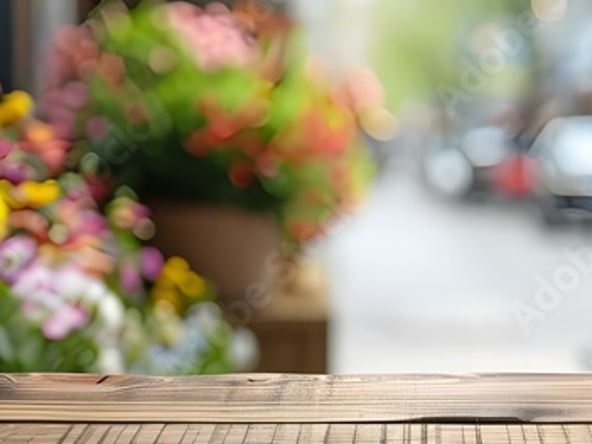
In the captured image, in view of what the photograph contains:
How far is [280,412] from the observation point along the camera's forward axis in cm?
154

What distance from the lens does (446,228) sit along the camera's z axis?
76.2 ft

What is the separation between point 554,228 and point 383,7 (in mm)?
43011

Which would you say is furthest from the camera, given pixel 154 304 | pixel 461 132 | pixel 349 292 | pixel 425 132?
pixel 425 132

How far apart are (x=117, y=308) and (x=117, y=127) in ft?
5.86

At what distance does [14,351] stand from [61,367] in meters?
0.15

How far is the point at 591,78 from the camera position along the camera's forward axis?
40161 mm

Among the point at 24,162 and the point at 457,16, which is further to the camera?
the point at 457,16

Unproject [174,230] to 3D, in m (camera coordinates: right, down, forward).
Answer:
(-0.43, 0.03, 5.51)

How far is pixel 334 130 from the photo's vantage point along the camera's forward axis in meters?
5.49

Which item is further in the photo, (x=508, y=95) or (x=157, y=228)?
(x=508, y=95)

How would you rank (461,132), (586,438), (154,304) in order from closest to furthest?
(586,438) < (154,304) < (461,132)

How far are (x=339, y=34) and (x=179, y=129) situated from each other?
2473 inches

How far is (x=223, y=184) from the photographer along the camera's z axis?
540 cm

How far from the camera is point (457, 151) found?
30.3 m

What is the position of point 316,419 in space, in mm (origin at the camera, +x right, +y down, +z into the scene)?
(20, 194, 1503)

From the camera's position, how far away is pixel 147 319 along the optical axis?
436cm

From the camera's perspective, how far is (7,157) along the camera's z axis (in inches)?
125

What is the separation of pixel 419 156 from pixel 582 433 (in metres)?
46.5

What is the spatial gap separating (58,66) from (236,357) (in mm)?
1782

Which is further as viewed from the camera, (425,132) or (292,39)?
(425,132)

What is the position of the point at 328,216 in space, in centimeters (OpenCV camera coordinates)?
(12, -2, 564)

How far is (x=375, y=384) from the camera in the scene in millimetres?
1636
